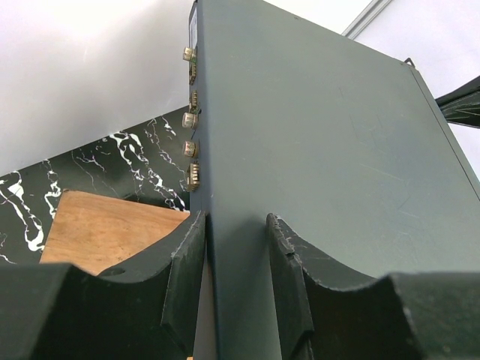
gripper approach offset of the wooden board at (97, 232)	11.7cm
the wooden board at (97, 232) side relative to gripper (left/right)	left
